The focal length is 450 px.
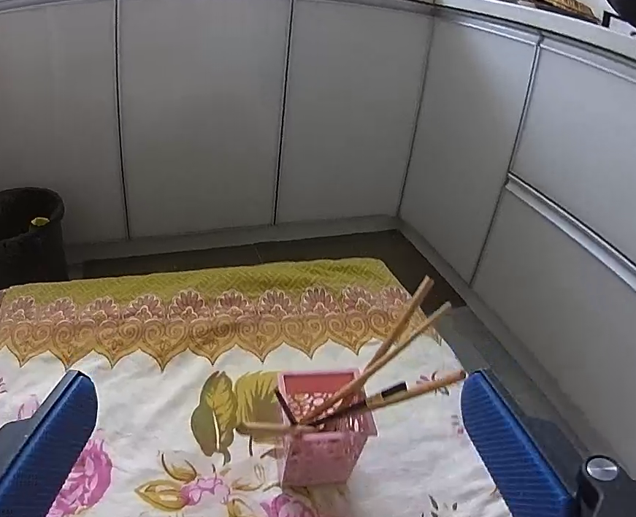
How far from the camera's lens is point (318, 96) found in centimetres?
109.1

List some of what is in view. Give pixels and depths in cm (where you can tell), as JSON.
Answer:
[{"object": "pink perforated utensil holder", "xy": [334, 432], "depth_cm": 35.3}, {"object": "black waste bin", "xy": [10, 238]}]

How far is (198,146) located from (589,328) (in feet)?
3.17

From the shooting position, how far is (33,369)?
1.468 ft

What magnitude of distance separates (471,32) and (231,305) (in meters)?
0.87

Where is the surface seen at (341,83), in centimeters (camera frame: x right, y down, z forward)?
(6.5, -44.6, 109.3)

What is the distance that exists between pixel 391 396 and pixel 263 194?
36.86 inches

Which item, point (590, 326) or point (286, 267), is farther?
point (590, 326)

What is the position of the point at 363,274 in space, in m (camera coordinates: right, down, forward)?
(0.072, 0.025, 0.713)

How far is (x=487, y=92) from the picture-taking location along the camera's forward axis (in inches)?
37.84

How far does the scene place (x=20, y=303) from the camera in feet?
1.73

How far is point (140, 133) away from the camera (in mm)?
972

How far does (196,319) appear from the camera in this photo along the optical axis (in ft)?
1.87

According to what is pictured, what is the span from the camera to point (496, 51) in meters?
0.90

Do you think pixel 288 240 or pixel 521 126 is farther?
pixel 288 240

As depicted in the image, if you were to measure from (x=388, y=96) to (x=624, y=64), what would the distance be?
2.185 feet

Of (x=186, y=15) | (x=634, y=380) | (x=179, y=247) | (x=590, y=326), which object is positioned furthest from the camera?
(x=179, y=247)

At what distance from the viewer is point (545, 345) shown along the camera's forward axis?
2.907ft
